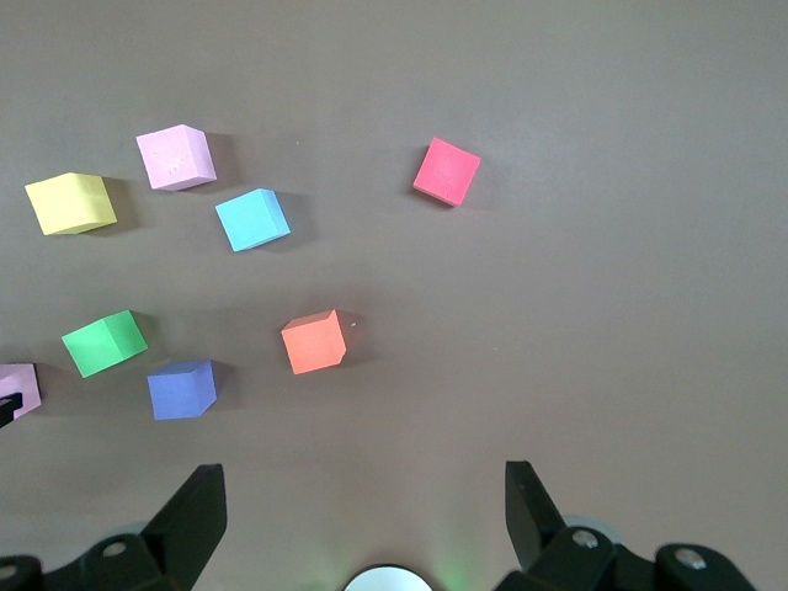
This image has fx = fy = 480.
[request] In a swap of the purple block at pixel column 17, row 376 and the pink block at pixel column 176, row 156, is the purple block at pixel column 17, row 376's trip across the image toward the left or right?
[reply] right
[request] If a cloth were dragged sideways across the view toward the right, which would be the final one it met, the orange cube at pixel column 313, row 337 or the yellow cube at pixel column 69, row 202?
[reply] the orange cube
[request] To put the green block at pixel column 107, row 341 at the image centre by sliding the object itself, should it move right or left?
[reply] right
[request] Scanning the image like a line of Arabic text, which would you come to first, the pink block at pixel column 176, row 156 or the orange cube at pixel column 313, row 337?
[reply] the orange cube
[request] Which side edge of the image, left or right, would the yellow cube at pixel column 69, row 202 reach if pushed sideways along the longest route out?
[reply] right
